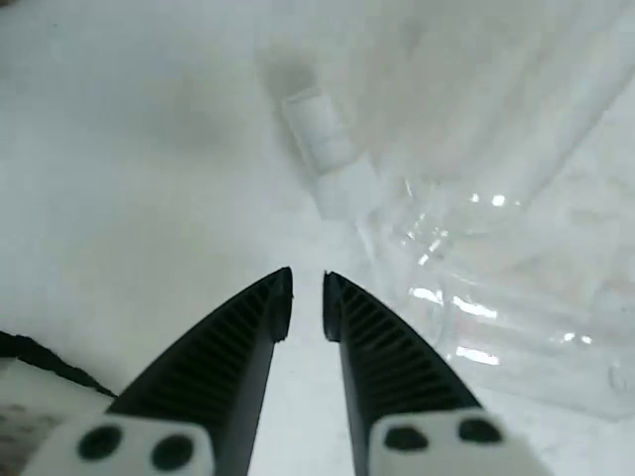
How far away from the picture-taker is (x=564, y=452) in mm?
221

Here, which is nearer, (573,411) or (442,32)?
(442,32)

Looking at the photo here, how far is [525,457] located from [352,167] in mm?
115

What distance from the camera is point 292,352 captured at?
0.189 meters

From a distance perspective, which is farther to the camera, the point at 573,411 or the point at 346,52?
the point at 573,411

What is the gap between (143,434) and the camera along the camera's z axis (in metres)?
0.072

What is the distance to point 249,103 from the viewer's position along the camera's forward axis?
0.158 meters

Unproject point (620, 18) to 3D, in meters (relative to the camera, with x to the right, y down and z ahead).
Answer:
(0.106, -0.079, 0.160)

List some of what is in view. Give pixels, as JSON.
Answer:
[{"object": "clear bottles", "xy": [496, 288]}]

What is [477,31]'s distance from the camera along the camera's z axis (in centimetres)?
15.7

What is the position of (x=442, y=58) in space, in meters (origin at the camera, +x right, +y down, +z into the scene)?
(0.041, -0.064, 0.158)

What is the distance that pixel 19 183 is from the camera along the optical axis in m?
0.160

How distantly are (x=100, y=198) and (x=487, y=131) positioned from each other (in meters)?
0.144

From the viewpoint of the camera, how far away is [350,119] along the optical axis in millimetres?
161

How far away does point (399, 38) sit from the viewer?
0.155 m

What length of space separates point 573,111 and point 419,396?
5.30 inches

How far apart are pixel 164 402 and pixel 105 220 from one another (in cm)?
10.2
